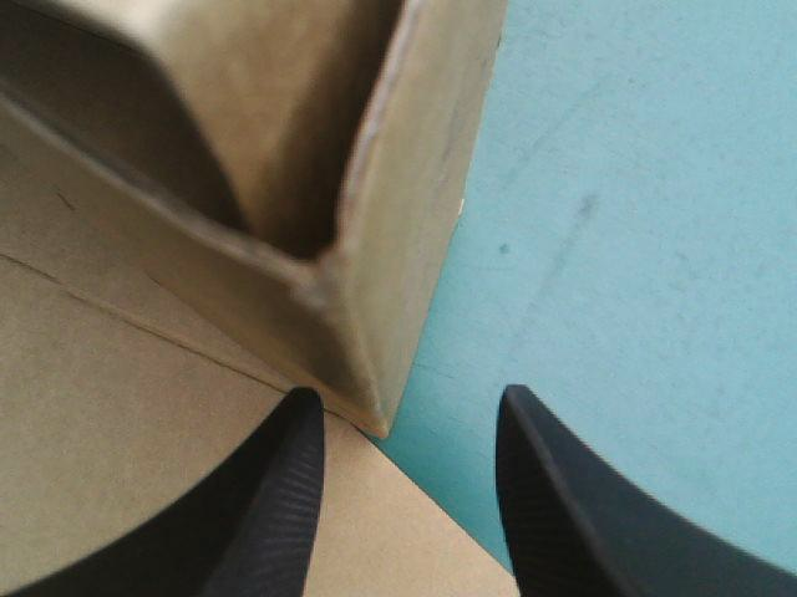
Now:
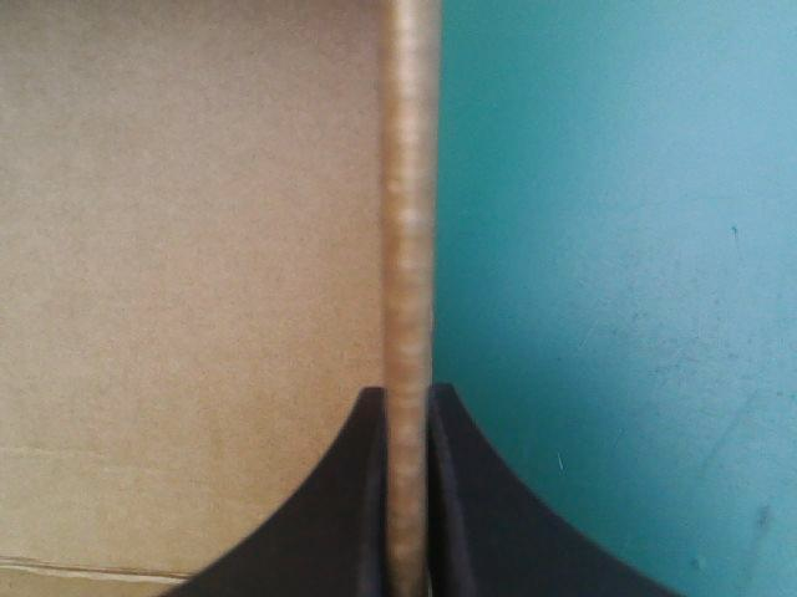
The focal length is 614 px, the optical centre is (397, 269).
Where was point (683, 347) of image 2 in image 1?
[538, 18]
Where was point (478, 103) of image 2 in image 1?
out of view
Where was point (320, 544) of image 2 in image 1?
on the gripper
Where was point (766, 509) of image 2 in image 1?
[593, 198]
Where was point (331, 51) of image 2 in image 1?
out of view
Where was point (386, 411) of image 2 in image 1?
on the gripper
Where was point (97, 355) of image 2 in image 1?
out of view
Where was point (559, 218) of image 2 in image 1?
out of view
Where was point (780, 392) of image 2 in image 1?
[632, 79]
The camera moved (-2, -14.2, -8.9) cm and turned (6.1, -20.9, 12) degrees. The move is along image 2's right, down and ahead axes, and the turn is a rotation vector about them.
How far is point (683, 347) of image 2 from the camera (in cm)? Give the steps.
Match in image 1: (538, 18)
Lens distortion: small
Without the rotation = (538, 18) rotated by (-6.1, 20.9, -12) degrees = (734, 10)
Parallax in y = 10 − 347 = -337 px
Pixels from centre = 10 − 269 = -259 px
Depth = (focal length × move down − pixels from centre × move ahead) / parallax = (614 × (-14.2) − (-259) × (-8.9)) / (-337) = (-8718.8 − 2305.1) / (-337) = -11023.9 / (-337) = 32.7 cm
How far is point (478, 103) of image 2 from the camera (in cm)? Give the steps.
Match in image 1: out of view, so can't triangulate
Estimated depth ≈ 42.9 cm
